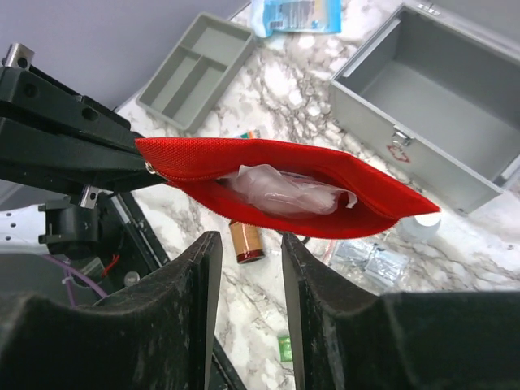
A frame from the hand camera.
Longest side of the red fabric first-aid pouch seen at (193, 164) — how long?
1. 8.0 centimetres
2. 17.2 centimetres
2.
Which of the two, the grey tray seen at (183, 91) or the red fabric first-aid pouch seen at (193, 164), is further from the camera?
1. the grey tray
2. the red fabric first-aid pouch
1.
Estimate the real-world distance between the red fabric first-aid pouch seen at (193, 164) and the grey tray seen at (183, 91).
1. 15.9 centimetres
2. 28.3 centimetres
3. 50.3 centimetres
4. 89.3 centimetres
3.
